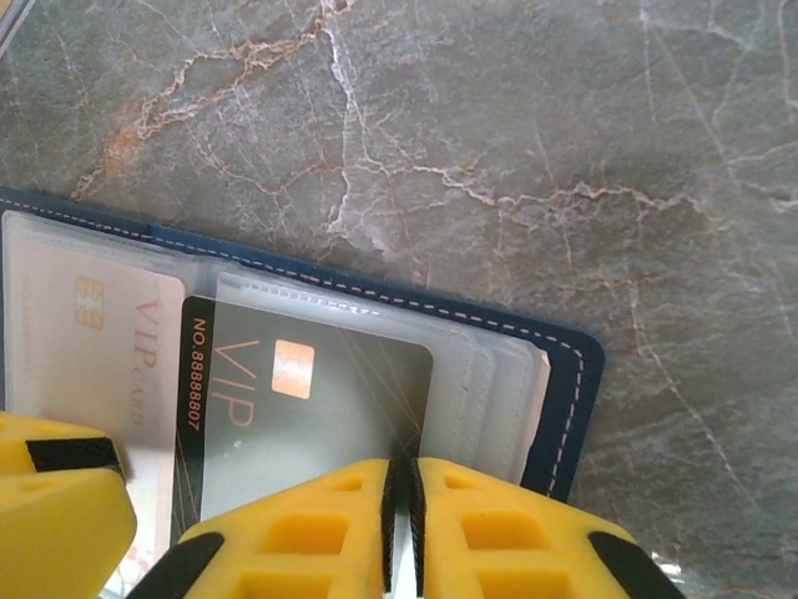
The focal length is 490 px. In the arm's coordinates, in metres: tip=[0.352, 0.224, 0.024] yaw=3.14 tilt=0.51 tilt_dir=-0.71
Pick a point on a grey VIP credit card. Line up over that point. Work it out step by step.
Grey VIP credit card: at (287, 398)
Where the gripper would land: (410, 473)
Gap right in the picture ≈ -0.026 m
Gap up in the picture ≈ 0.014 m
Picture right, in the arm's axes = (cos(yaw), sin(yaw)) = (cos(3.14), sin(3.14)) = (-1.000, 0.002)
Picture up, in the arm's axes = (-sin(yaw), cos(yaw)) = (-0.002, -1.000)
Move = gap right × picture right + gap up × picture up = -0.026 × (-1.000, 0.002) + 0.014 × (-0.002, -1.000) = (0.026, -0.014) m
Goal = tip + move = (0.352, 0.224) + (0.026, -0.014) = (0.378, 0.210) m
Distance to move = √(0.026² + (-0.014)²) = 0.030 m
Already lined up (within 0.02 m)? 0.030 ≥ 0.02, so no
